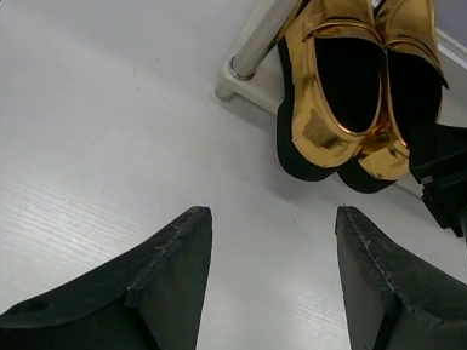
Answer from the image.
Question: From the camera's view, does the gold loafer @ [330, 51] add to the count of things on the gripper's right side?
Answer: yes

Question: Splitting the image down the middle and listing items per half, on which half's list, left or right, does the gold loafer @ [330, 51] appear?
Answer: right

